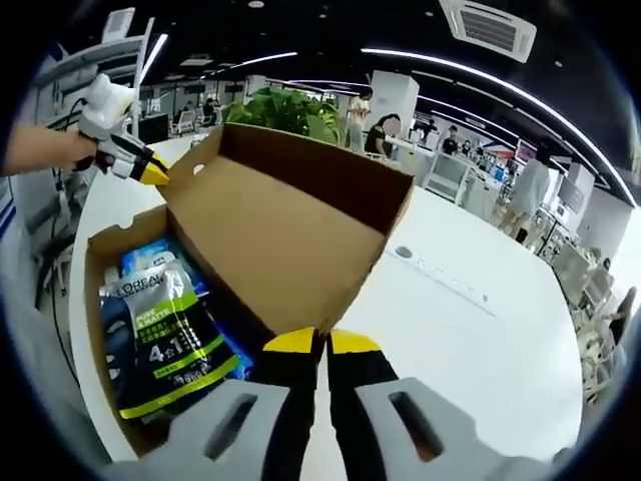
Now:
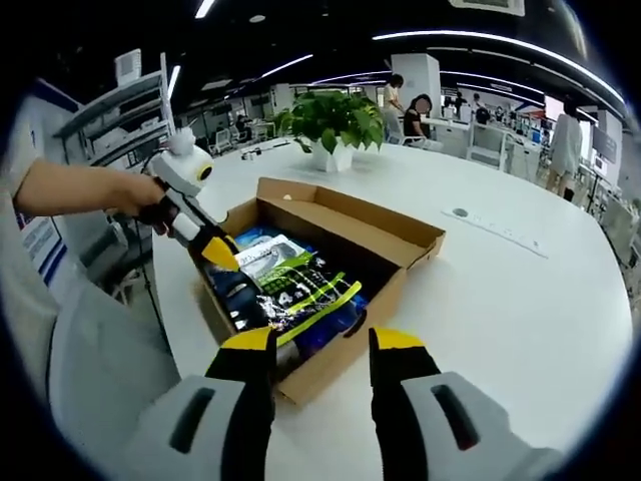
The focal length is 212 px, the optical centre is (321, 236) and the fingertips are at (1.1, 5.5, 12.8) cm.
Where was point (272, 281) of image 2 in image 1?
[149, 325]
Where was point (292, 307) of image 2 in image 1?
[161, 369]
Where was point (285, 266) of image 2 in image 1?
[166, 308]
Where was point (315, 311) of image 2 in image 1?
[183, 381]
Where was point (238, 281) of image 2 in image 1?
[119, 314]
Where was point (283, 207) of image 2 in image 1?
[183, 225]
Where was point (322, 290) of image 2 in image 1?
[193, 354]
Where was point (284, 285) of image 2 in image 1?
[158, 336]
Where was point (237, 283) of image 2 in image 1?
[117, 317]
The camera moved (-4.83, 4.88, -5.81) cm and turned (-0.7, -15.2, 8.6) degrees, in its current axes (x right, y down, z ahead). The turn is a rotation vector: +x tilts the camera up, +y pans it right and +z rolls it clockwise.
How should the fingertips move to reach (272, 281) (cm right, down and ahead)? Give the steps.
Match in image 1: (149, 325)
Lens distortion: too large to triangulate
Estimated depth ≈ 22.1 cm
Right of the camera ≈ -5.3 cm
Down from the camera ≈ 4.8 cm
Offset = (right, down, depth) − fingertips = (-5.3, 4.8, 22.1) − (1.1, 5.5, 12.8) = (-6.4, -0.7, 9.3) cm
Is that point where the fingertips would close? no
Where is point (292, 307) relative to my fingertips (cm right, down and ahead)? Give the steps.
Match in image 1: (161, 369)
Lens distortion: too large to triangulate
Estimated depth ≈ 18.9 cm
Right of the camera ≈ -2.7 cm
Down from the camera ≈ 6.6 cm
Offset = (right, down, depth) − fingertips = (-2.7, 6.6, 18.9) − (1.1, 5.5, 12.8) = (-3.8, 1.1, 6.1) cm
Is that point where the fingertips would close? no
